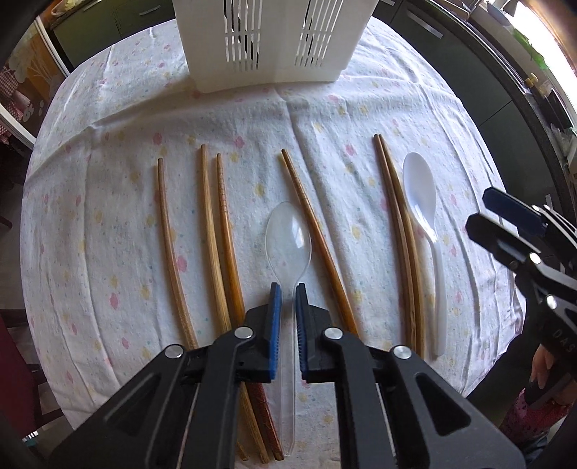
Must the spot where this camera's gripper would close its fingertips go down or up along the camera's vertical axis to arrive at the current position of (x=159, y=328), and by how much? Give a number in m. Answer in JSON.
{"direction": "down", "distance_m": 0.023}

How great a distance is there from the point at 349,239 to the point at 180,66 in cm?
22.7

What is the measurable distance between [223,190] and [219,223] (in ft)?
0.07

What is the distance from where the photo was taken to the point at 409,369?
0.180 feet

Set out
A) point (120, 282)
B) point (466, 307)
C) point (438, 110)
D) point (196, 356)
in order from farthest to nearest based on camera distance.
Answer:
1. point (438, 110)
2. point (466, 307)
3. point (120, 282)
4. point (196, 356)

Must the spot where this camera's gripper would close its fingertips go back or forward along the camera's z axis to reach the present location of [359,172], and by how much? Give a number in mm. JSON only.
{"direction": "forward", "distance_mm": 21}

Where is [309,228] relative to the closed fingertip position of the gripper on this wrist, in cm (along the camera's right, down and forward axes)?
(1.5, -4.0, 0.8)

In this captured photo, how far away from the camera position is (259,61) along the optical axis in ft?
0.42

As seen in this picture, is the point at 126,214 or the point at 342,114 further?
the point at 342,114

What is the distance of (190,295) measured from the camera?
0.12 meters

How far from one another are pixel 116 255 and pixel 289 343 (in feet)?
0.42

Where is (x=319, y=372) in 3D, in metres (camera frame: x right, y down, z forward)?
(0.011, 0.046, 0.064)

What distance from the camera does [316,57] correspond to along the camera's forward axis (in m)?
0.14

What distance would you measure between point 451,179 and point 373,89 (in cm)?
11.7

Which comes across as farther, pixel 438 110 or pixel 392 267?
pixel 438 110

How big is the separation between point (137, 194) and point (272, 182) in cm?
9.5

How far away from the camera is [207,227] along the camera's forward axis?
12.9 centimetres

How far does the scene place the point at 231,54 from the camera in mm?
117

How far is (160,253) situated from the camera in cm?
12.3

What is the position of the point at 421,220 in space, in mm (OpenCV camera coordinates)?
(102, -12, 146)

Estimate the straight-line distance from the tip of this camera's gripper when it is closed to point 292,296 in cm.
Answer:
0.4

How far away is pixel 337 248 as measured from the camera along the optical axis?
138 millimetres

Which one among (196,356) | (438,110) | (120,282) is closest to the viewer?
(196,356)

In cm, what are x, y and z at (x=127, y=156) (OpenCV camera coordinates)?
(-12.3, -6.2, 13.2)

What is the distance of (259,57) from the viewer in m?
0.13

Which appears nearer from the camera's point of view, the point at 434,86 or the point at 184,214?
the point at 184,214

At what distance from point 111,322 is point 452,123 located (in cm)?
38.5
